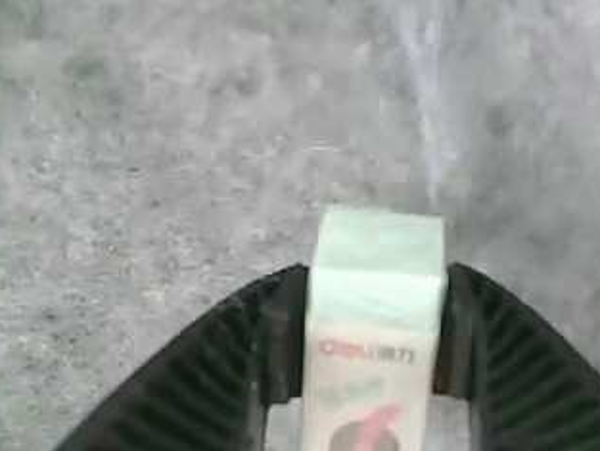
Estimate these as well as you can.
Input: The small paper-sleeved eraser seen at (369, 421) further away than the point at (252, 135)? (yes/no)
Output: No
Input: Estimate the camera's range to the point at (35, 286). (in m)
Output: 0.177 m, roughly.
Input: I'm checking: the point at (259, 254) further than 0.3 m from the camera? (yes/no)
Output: No
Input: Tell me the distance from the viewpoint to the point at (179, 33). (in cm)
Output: Roughly 15.5 cm.
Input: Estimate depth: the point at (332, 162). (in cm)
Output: Maybe 16.3 cm.
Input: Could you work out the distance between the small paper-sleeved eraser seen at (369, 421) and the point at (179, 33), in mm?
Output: Looks like 74 mm.
